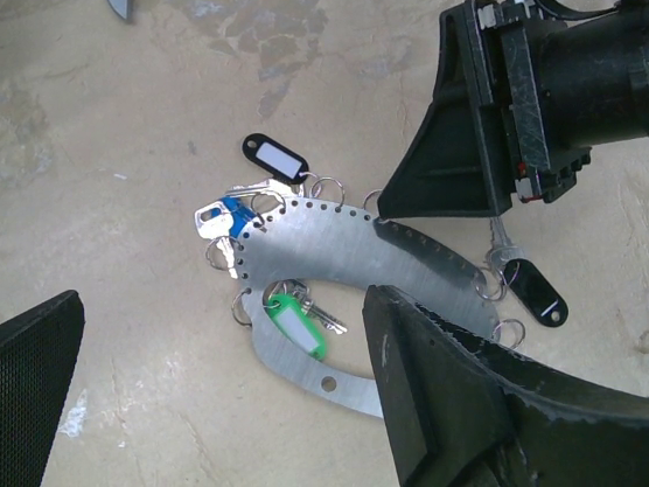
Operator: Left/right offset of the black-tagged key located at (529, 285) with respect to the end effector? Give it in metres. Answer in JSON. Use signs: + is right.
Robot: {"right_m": 0.181}
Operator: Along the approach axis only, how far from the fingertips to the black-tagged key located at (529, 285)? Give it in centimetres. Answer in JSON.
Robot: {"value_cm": 9.4}
